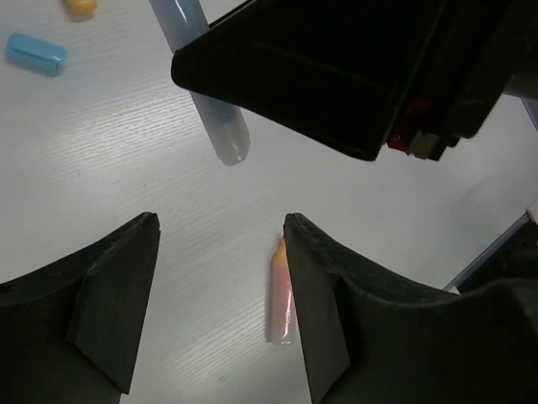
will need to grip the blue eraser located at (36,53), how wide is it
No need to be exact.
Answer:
2 cm.
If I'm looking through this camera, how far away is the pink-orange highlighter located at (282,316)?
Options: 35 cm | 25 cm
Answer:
35 cm
